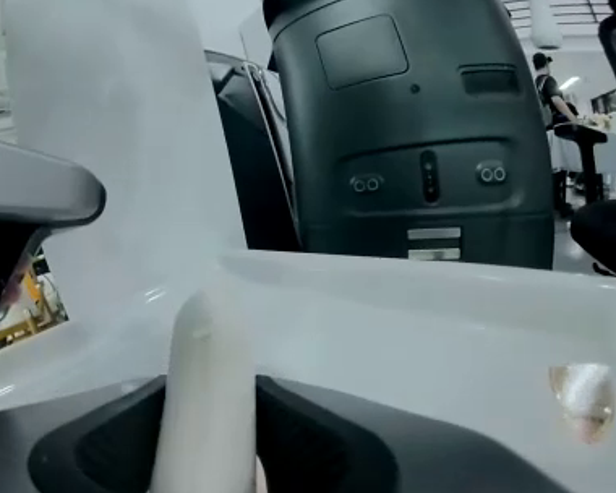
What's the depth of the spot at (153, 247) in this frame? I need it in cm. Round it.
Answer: That's 21 centimetres.
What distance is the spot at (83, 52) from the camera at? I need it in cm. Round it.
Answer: Roughly 13 centimetres from the viewpoint.
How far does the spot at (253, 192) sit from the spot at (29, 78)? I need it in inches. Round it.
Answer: It comes to 25 inches.
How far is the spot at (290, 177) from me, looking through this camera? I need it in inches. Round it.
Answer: 35 inches or so.
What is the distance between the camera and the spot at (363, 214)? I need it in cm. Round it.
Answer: Close to 49 centimetres.
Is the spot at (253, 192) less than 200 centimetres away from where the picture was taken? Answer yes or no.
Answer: yes
